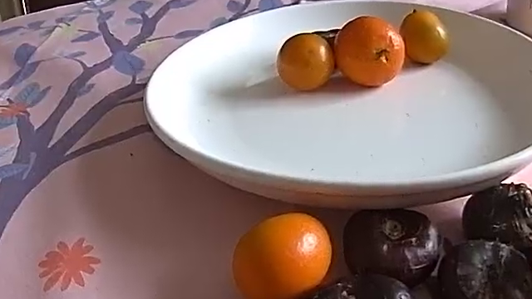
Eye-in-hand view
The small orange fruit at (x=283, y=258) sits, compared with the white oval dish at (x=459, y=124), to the left in the photo.
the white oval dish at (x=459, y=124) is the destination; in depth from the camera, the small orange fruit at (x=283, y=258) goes farther
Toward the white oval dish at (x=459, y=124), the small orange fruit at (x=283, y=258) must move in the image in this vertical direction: up.
